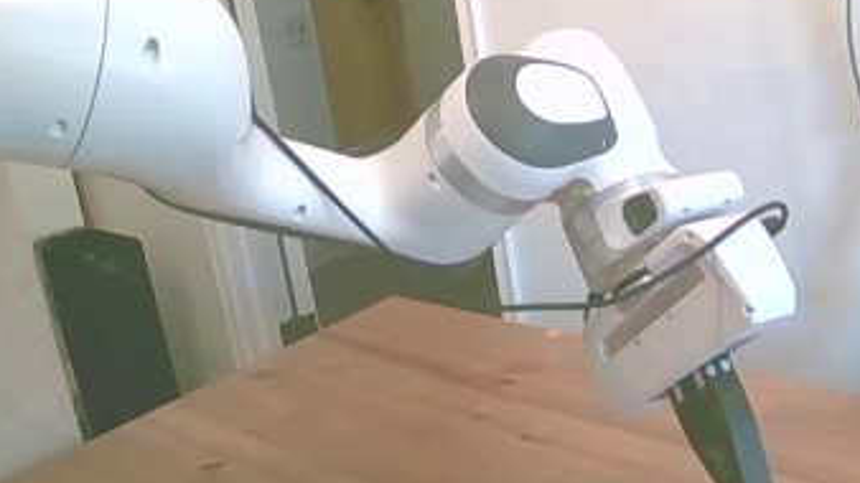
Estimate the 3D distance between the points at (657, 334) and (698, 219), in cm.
9.5
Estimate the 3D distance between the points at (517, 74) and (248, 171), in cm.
16.9
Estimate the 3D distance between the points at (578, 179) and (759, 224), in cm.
12.2
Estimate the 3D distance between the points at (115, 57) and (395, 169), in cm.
23.0
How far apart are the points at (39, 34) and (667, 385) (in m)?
0.421
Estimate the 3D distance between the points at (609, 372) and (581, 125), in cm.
19.1
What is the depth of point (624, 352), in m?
0.679
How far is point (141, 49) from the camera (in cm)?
45.9
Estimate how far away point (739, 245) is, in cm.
57.8
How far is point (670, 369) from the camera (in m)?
0.636
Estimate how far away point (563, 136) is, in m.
0.605
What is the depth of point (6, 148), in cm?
45.4
